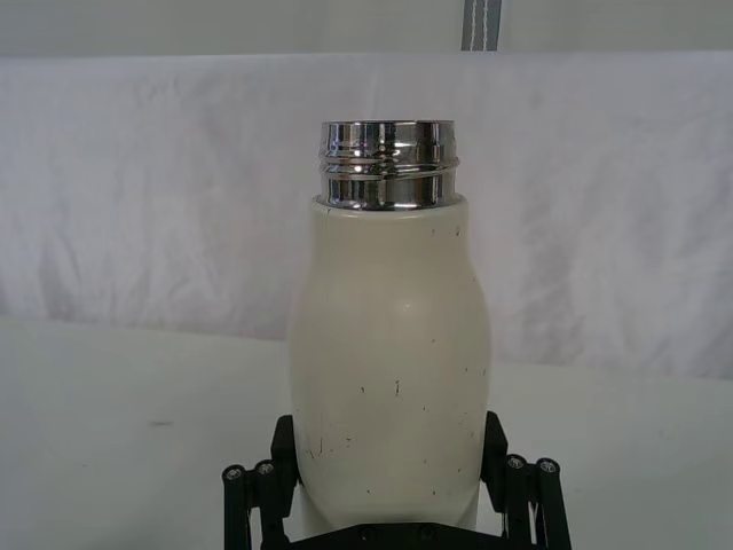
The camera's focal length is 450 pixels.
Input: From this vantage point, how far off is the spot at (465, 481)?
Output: ~14.2 centimetres
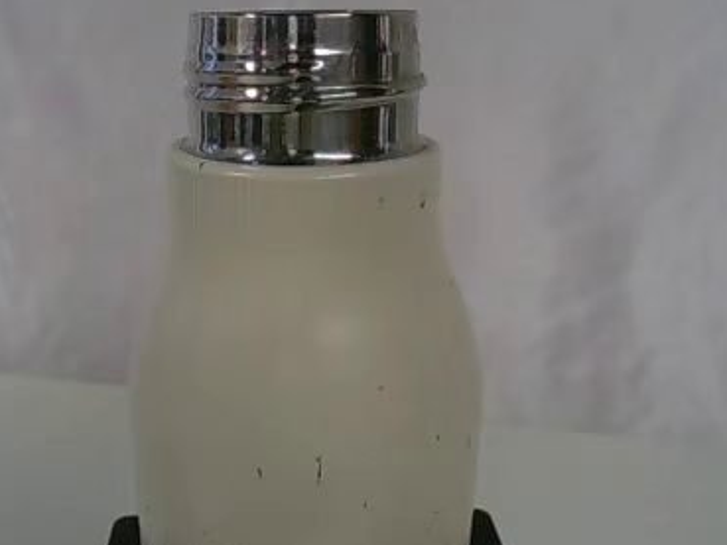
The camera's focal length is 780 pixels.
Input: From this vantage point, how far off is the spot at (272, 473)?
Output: ~12.1 centimetres
